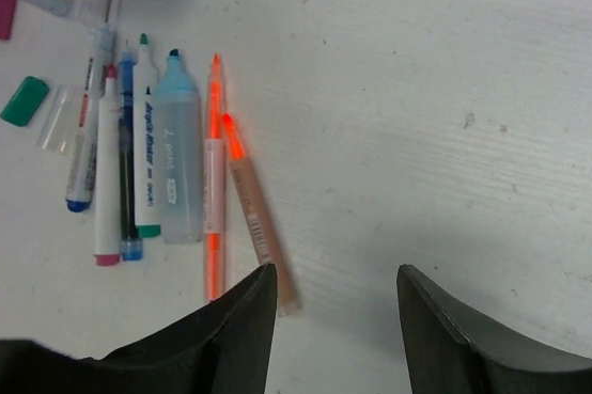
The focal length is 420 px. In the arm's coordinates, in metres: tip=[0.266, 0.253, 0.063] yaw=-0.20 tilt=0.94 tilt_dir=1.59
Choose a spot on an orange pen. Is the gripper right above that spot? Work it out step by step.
Orange pen: pixel (253, 204)
Where the gripper would land: (368, 251)
Gap right in the image ~ -0.056 m
Gap up in the image ~ 0.023 m
Image right, in the arm's axes = (cos(yaw), sin(yaw)) = (cos(-0.20), sin(-0.20)) = (0.980, -0.199)
Image up, in the arm's axes = (-sin(yaw), cos(yaw)) = (0.199, 0.980)
Move = gap right * image right + gap up * image up = -0.056 * (0.980, -0.199) + 0.023 * (0.199, 0.980) = (-0.050, 0.034) m
Goal = tip + move = (0.266, 0.253) + (-0.050, 0.034) = (0.216, 0.287) m
Distance to move = sqrt((-0.050)**2 + 0.034**2) = 0.060 m
Lined up (within 0.02 m)? 0.060 >= 0.02, so no
